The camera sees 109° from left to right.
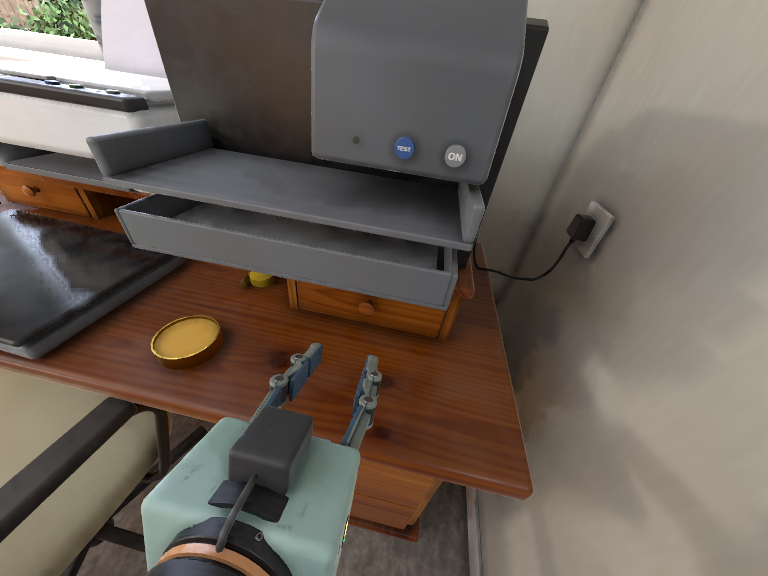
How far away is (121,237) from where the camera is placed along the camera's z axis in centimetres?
52.0

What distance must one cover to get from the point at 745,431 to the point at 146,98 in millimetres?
829

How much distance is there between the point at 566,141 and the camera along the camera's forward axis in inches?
26.47

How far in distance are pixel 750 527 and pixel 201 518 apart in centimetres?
42.9

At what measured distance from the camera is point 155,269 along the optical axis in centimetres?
48.4

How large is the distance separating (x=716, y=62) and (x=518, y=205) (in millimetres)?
431

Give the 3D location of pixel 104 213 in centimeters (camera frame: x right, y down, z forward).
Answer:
(-64.4, -17.2, 63.8)

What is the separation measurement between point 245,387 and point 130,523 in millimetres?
826

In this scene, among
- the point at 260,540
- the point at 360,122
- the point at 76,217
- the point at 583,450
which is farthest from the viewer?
the point at 76,217

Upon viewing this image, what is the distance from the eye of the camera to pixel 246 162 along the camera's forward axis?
33.2 centimetres

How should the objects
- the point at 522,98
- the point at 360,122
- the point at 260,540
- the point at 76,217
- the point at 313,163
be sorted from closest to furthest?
the point at 260,540, the point at 360,122, the point at 522,98, the point at 313,163, the point at 76,217

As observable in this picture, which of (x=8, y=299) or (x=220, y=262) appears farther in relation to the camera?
(x=8, y=299)

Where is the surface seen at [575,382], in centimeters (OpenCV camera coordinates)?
(34.5, 17.0, 50.0)

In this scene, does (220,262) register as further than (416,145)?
Yes

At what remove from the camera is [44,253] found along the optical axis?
459mm

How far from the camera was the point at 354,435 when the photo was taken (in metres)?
0.210

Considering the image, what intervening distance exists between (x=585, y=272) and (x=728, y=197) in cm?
23.6

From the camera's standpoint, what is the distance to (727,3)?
0.356 meters

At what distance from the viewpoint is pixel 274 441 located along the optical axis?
0.475ft

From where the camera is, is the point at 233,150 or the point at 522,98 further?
the point at 233,150

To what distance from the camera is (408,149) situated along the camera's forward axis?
21.6cm

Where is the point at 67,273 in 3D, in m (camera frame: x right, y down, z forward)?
(-0.489, -0.022, 0.428)

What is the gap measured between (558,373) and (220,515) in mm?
606
